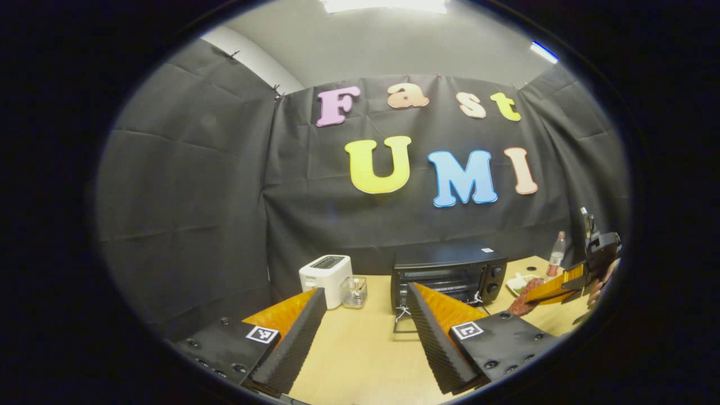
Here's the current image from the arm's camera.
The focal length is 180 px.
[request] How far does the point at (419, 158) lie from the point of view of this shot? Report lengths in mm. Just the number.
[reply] 886
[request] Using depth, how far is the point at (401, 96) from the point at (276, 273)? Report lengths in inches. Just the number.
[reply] 61
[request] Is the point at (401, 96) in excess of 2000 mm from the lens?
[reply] No.
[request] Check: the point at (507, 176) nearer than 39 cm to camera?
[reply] No.
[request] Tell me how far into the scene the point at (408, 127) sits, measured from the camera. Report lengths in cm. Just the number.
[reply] 93
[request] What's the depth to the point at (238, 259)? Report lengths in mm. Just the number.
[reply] 705
